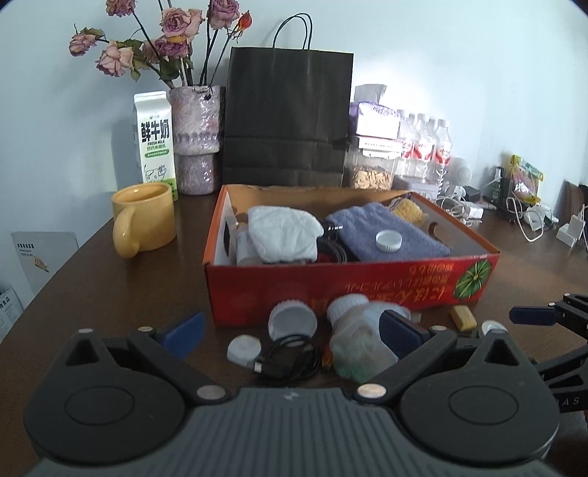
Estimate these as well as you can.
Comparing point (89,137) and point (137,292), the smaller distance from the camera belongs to point (137,292).
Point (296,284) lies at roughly 0.225 metres from the camera.
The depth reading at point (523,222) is 0.609 metres.
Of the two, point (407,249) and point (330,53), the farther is point (330,53).
